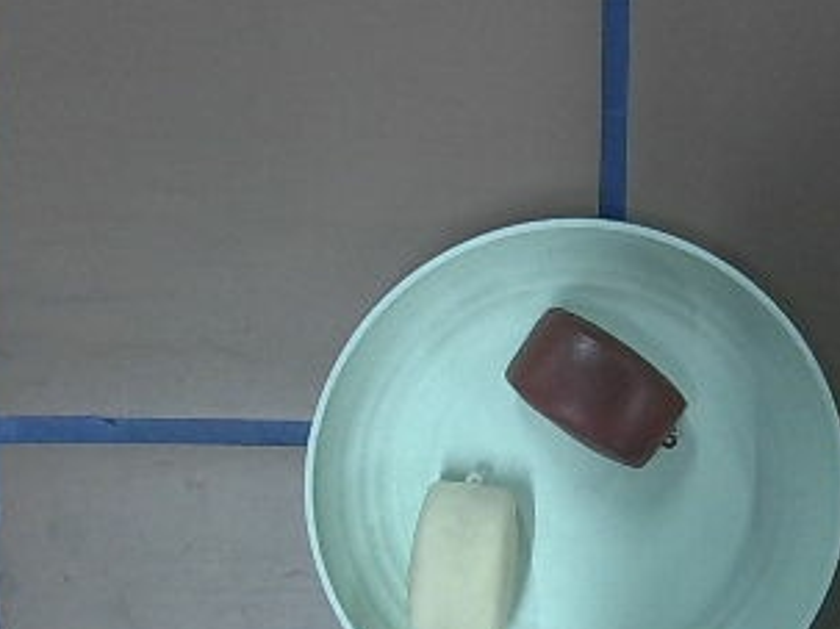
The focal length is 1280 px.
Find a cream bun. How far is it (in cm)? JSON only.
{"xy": [461, 566], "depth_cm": 45.8}
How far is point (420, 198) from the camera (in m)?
0.484
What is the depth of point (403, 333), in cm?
47.6
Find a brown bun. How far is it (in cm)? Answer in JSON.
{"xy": [597, 386], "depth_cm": 44.9}
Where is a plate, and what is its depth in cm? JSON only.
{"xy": [719, 594], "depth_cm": 49.8}
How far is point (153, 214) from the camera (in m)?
0.485
